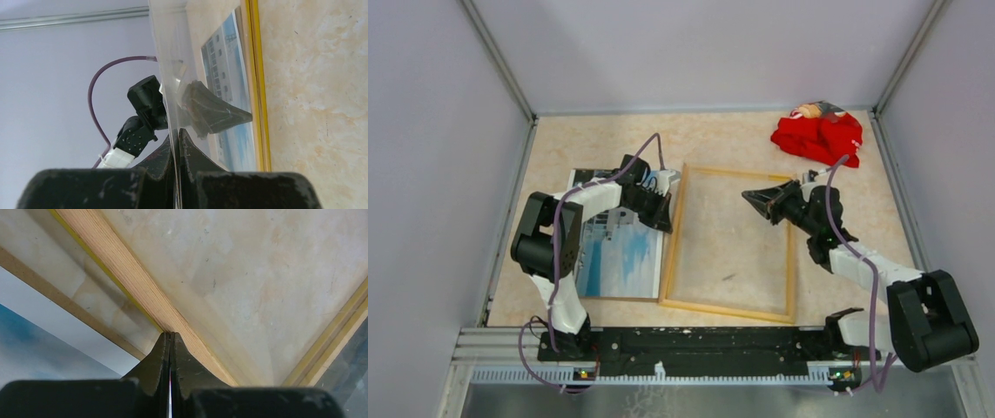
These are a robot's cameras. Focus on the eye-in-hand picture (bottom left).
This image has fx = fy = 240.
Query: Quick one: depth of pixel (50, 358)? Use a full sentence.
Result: The distance from the camera to pixel (50, 358) is 12.8 cm.
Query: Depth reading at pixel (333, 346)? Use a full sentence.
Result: From where the picture was taken, pixel (333, 346) is about 31.0 cm away.
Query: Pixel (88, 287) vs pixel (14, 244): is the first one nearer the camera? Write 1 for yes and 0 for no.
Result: 0
